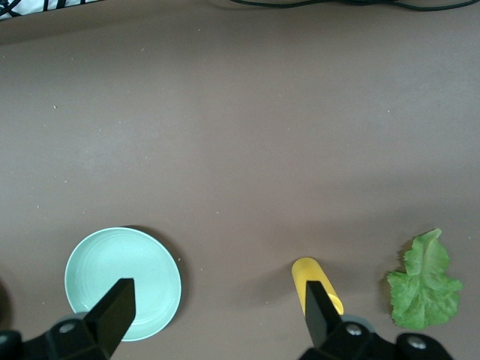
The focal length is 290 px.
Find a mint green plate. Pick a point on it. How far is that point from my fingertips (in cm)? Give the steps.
Where the fingertips would meet: pixel (222, 286), depth ≈ 16.4 cm
Mint green plate: pixel (112, 254), depth ≈ 49.4 cm
Forward = object depth − fingertip depth = 49.4 − 16.4 = 33.0 cm
Right of the fingertips ≈ -21.0 cm
Down from the fingertips ≈ 6.6 cm
Total distance = √(forward² + right² + down²) = √(33.0² + (-21.0)² + 6.6²) = 39.7 cm
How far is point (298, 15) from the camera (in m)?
0.45
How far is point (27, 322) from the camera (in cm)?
52.6
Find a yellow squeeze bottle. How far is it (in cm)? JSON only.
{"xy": [305, 269], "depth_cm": 43.8}
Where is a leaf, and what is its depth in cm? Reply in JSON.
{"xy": [425, 296], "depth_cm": 47.2}
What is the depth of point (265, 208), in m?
0.48
